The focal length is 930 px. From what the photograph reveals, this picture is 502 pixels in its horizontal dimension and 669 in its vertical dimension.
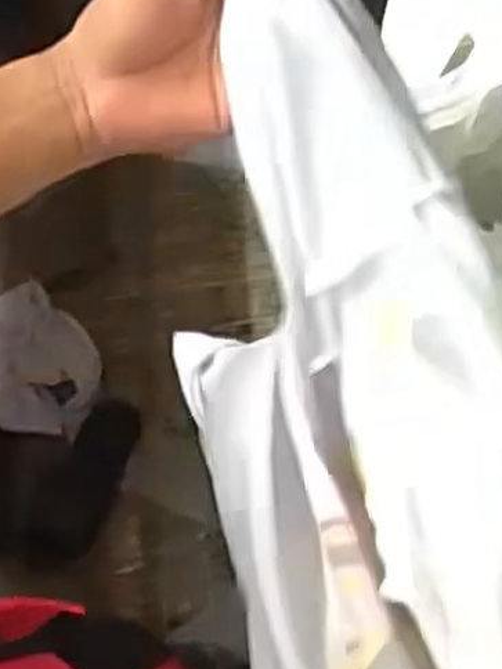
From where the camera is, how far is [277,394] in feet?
1.785

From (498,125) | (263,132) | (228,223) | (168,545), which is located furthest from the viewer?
(228,223)

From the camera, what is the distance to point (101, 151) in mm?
463

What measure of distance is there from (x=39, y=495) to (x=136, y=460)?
0.150 meters

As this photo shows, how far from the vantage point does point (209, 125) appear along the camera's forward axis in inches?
18.24

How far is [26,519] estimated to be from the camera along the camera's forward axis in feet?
4.687

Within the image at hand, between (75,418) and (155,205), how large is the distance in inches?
16.47

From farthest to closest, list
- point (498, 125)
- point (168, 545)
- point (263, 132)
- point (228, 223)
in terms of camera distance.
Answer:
1. point (228, 223)
2. point (168, 545)
3. point (498, 125)
4. point (263, 132)

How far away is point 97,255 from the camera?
1.719m

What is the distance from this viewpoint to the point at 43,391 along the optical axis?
152.4 cm

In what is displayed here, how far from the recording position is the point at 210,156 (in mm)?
1638

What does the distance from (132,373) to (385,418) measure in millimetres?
1073

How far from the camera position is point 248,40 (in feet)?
1.411

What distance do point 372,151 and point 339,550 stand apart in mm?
202

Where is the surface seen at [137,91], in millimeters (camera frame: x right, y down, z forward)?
(-53, -115, 450)

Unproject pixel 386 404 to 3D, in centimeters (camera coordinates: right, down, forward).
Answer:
(7.2, 3.7, 48.8)

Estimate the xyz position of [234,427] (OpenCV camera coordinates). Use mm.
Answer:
(-9, 57, 577)

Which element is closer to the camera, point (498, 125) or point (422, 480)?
point (422, 480)

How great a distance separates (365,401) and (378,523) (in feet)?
0.215

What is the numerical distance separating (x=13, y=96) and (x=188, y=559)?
1.048m

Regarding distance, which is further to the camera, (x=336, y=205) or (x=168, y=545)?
(x=168, y=545)

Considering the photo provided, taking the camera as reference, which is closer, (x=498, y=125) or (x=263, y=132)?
(x=263, y=132)

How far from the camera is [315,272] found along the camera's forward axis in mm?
473
